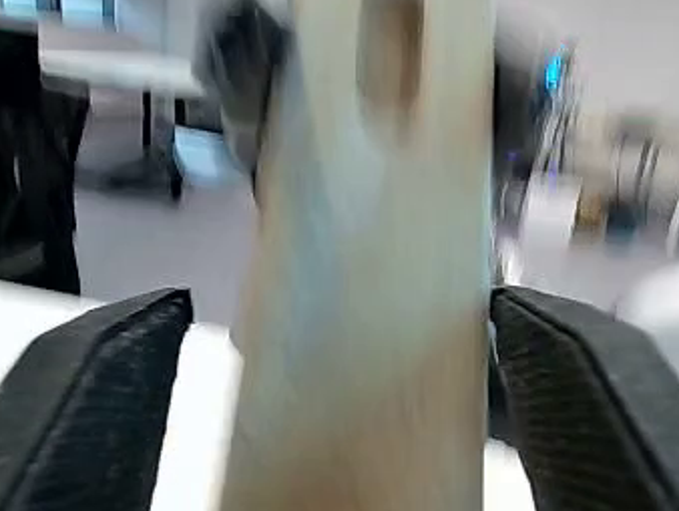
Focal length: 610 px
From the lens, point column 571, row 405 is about 70 mm away.
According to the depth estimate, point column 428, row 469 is 85 mm from the camera.
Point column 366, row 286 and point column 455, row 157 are 27 mm apart.
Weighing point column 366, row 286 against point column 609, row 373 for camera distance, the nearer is point column 609, row 373.
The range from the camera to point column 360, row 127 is 98 mm.
